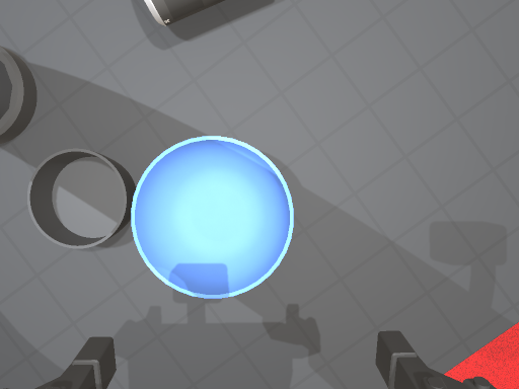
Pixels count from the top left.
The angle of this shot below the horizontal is 88°.
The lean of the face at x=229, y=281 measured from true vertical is 27°.
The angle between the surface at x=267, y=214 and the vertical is 48°.
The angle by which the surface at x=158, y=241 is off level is 58°.
